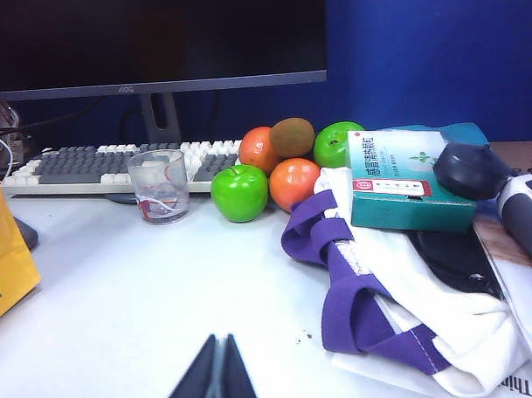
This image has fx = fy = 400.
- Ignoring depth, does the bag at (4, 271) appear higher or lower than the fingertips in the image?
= higher
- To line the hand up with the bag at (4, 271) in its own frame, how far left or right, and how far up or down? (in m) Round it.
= left by 0.26 and down by 0.21
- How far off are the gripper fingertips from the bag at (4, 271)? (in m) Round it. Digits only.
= 0.41
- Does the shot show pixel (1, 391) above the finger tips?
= no
